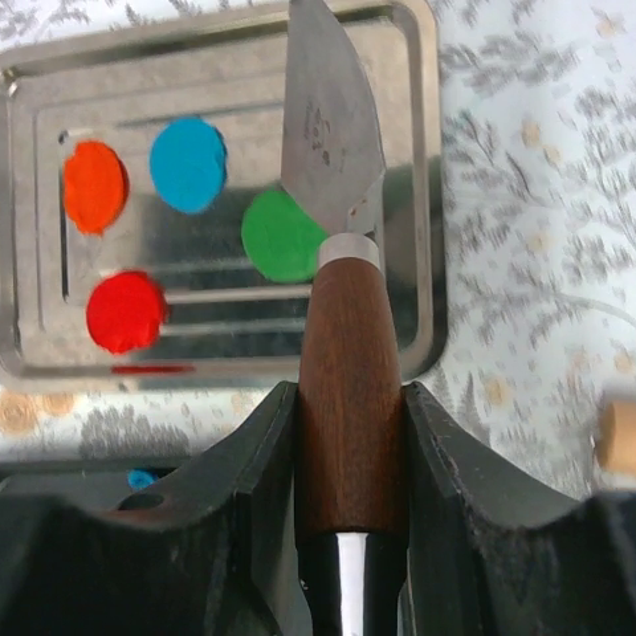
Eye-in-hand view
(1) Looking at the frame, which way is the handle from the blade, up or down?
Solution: Down.
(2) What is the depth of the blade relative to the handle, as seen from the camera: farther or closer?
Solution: Farther.
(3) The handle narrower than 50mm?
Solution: Yes.
